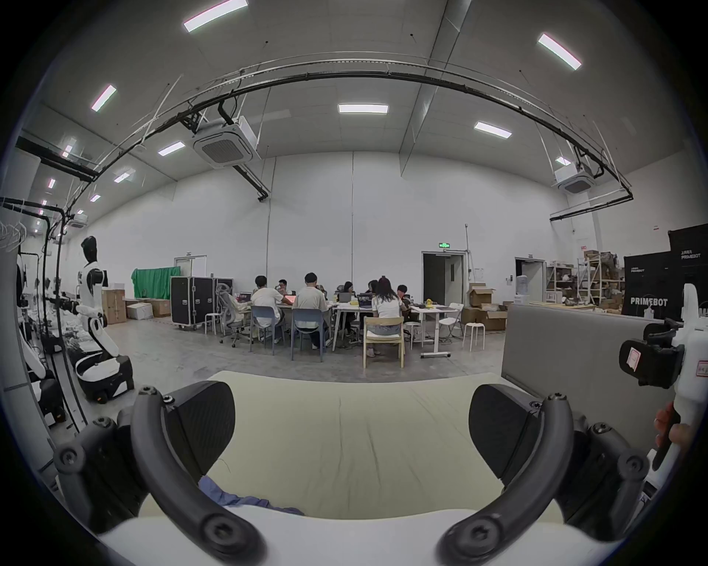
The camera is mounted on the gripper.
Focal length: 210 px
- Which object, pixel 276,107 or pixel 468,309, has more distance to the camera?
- Pixel 468,309
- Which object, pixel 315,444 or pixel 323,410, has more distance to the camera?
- Pixel 323,410
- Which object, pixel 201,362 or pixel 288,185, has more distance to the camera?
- Pixel 288,185
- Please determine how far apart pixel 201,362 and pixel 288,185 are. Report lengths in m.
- 5.69 metres
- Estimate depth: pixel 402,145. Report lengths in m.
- 5.51 metres
